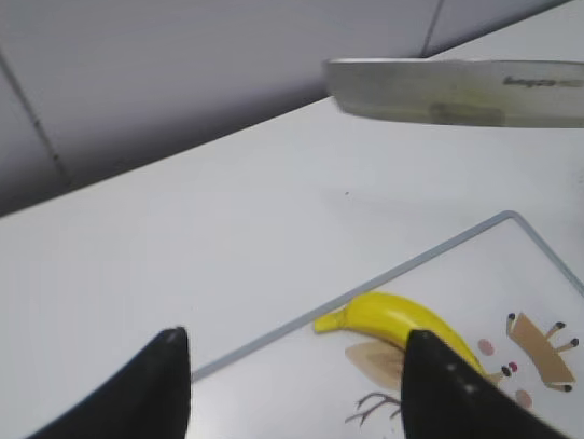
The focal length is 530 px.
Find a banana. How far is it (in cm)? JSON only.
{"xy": [378, 314], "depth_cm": 37.5}
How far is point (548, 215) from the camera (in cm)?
43.7
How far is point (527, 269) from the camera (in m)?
0.410
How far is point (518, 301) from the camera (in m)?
0.396
